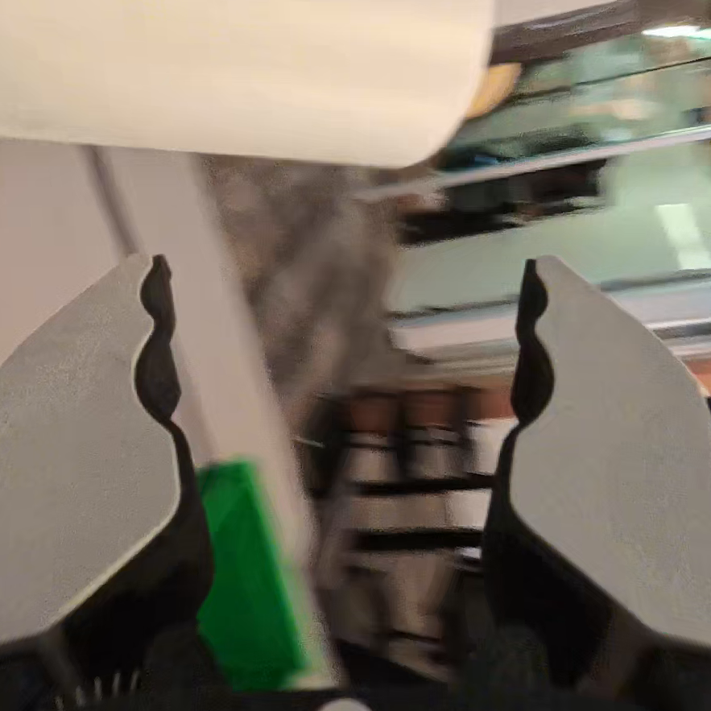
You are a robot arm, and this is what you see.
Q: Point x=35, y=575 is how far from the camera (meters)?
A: 0.069 meters
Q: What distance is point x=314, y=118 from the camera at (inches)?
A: 6.1 inches
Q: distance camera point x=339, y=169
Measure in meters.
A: 3.828 meters
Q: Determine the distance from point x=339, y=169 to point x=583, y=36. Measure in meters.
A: 3.478 meters
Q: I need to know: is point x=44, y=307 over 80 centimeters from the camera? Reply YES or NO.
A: NO
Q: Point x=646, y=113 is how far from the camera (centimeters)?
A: 425.3 centimeters
